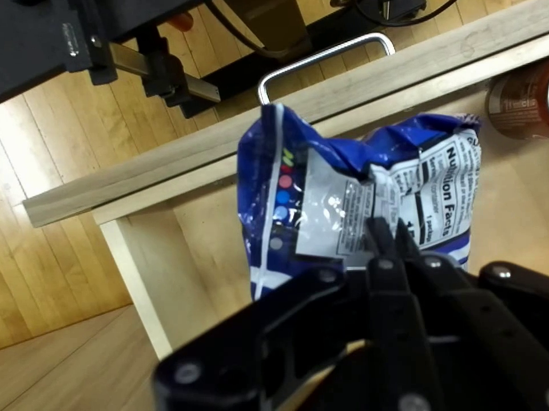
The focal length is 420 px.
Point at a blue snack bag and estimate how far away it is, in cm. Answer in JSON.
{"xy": [319, 183], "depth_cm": 16.6}
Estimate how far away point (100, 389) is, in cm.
59.3
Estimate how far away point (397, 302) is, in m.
0.103
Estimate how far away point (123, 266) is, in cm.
29.9
